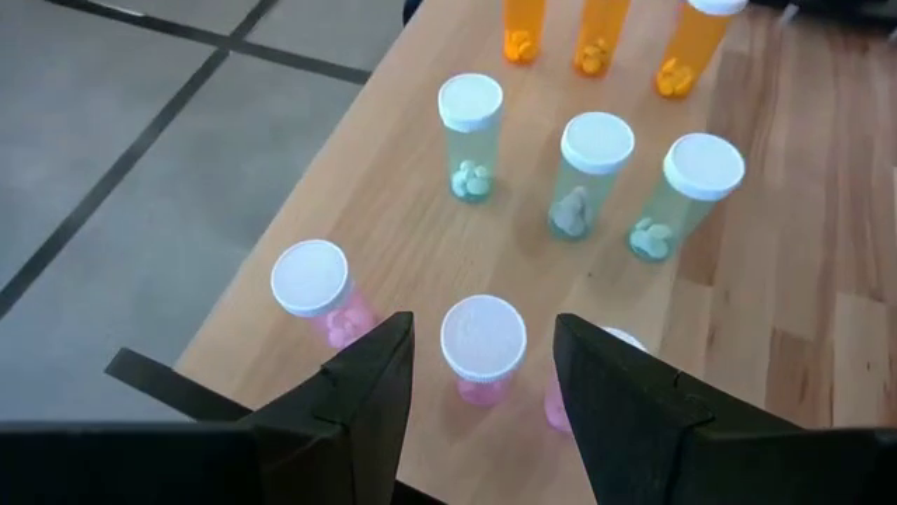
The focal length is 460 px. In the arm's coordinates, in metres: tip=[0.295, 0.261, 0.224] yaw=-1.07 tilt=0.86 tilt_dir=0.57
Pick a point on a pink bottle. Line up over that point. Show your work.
Pink bottle: pixel (482, 344)
Going straight down, the gripper lands at: (492, 367)
Gap right in the picture ≈ -0.003 m
Gap up in the picture ≈ 0.007 m
Picture right, in the arm's axes = (cos(yaw), sin(yaw)) = (cos(-1.07), sin(-1.07)) = (0.480, -0.877)
Picture up, in the arm's axes = (-sin(yaw), cos(yaw)) = (0.877, 0.480)
Move = gap right · picture right + gap up · picture up = -0.003 · (0.480, -0.877) + 0.007 · (0.877, 0.480) = (0.005, 0.006) m
Goal = tip + move = (0.295, 0.261) + (0.005, 0.006) = (0.300, 0.267) m
Length of the move = √(0.005² + 0.006²) = 0.008 m
Lined up already (within 0.02 m)? 0.008 < 0.02, so yes
